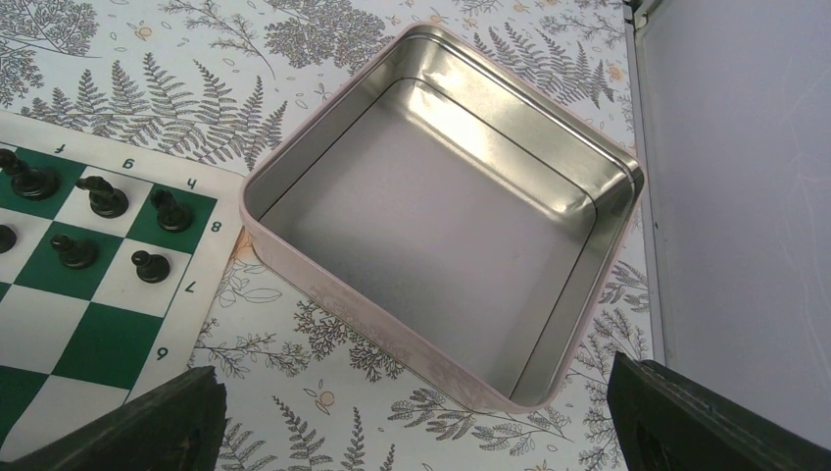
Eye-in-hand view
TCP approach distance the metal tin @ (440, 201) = 0.201 m
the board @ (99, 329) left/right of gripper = left
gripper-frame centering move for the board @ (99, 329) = left 0.167 m / down 0.061 m
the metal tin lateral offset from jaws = right 0.008 m
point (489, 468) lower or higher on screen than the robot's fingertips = lower
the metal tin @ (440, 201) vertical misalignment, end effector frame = down 0.029 m
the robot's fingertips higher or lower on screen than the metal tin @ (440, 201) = lower
